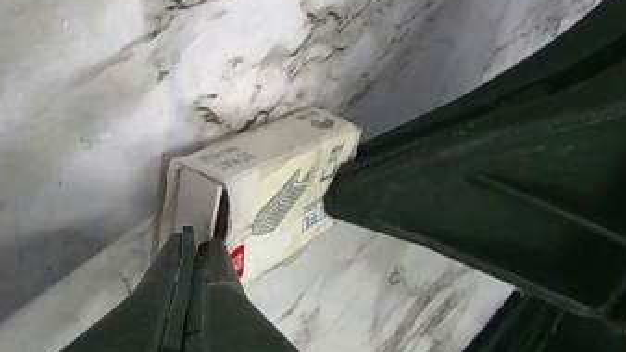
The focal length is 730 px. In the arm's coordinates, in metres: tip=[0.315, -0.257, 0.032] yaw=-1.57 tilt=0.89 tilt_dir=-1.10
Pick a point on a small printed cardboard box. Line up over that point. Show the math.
Small printed cardboard box: at (252, 188)
Spot straight below the gripper: (140, 221)
Offset right in the image ≈ 0.018 m
Offset up in the image ≈ 0.007 m
Image right, in the arm's axes = (cos(yaw), sin(yaw)) = (cos(-1.57), sin(-1.57)) = (0.001, -1.000)
Image up, in the arm's axes = (-sin(yaw), cos(yaw)) = (1.000, 0.001)
Move = offset right × image right + offset up × image up = 0.018 × (0.001, -1.000) + 0.007 × (1.000, 0.001) = (0.007, -0.018) m
New position = tip + move = (0.315, -0.257) + (0.007, -0.018) = (0.322, -0.275) m
Distance to move = √(0.007² + (-0.018)²) = 0.019 m
Lined up before moving (within 0.02 m)? 0.019 < 0.02, so yes
